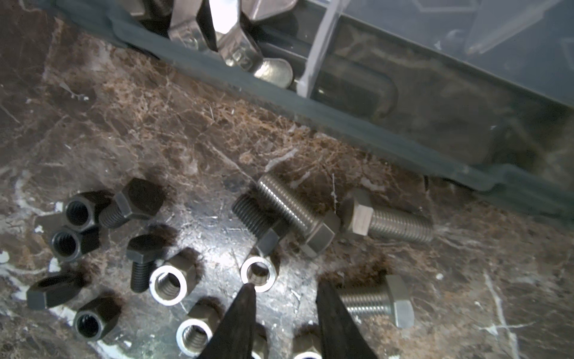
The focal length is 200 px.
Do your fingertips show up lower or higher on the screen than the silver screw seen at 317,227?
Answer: Lower.
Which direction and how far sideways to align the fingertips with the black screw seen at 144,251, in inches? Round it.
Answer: 3 left
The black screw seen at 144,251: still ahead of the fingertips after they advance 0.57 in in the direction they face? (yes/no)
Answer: Yes.
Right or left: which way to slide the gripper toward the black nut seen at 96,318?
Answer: left
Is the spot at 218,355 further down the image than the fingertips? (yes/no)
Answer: Yes.
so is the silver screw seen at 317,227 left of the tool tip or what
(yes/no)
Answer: No.
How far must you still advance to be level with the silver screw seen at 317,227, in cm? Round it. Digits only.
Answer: 2
